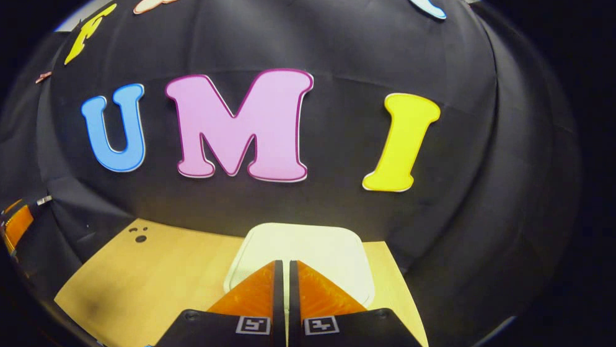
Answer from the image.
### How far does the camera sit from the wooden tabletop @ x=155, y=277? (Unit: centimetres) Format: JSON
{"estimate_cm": 39.4}

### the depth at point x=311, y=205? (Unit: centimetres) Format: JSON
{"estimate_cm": 55.0}

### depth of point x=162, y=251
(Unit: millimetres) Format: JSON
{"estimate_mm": 522}

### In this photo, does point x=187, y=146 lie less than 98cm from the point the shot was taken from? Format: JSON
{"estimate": true}

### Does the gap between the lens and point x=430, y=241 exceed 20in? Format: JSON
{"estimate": true}

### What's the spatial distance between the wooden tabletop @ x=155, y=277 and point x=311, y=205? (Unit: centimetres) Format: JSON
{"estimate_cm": 56.7}

